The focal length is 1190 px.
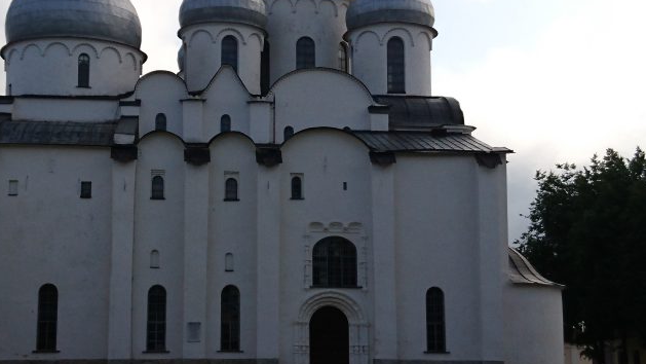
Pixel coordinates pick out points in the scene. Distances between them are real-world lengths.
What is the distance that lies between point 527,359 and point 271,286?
901cm

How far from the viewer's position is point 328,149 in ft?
135

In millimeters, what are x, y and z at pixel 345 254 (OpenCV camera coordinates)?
(772, 2483, 40819)

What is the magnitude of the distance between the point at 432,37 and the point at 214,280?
45.0ft

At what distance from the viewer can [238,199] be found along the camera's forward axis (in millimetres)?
40500

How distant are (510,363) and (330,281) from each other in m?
6.67

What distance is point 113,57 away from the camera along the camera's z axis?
143 ft

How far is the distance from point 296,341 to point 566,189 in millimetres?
19262

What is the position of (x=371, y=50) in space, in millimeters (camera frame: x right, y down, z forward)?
(1858, -5044, 45676)

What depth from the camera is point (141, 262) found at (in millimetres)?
39659

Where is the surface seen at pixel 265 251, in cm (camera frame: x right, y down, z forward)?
(-193, 233, 3979)

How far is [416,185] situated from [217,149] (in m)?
7.02

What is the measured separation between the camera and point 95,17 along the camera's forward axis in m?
43.3

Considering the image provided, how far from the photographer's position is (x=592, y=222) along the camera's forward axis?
1921 inches

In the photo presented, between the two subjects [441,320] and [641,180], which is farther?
[641,180]

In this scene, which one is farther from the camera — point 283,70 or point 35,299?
point 283,70

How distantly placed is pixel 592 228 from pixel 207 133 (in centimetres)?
1684

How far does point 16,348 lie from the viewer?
38.8 metres

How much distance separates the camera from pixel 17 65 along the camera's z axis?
143 ft

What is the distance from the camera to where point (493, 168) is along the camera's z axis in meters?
41.2

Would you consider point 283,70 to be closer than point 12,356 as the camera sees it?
No
